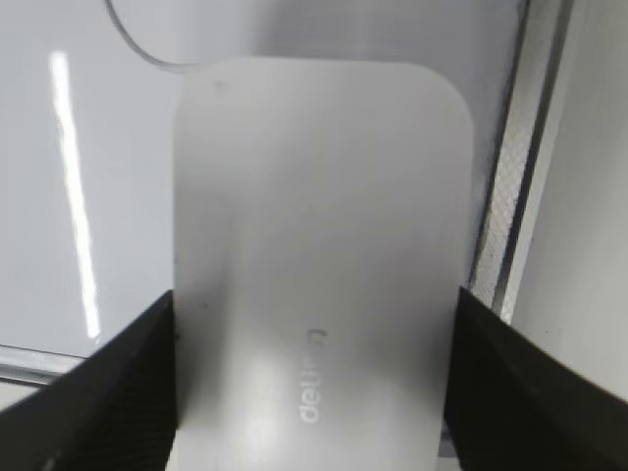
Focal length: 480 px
Is the point at (41, 228) set back farther from the camera than the point at (527, 138)? Yes
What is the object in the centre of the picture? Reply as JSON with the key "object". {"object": "pale grey block with rounded corners"}
Which sits further from the lens, the eraser @ (314, 196) or the point at (536, 125)? The point at (536, 125), it's more distant.
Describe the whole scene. A pale, rounded block with lettering on it fills the middle of the view, with dark gripper fingers on either side near the bottom. Behind it is a smooth grey surface with a bright streak of reflected light on the left and metallic-looking edges. A plain light area lies beyond the edge on the right.
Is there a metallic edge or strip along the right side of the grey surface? Yes, there is.
Report the depth value at the point at (71, 39). Give it in cm. No need to be exact. Around 18 cm.
Which of the point at (369, 158) and the point at (544, 348) is at the greater distance from the camera? The point at (544, 348) is deeper.
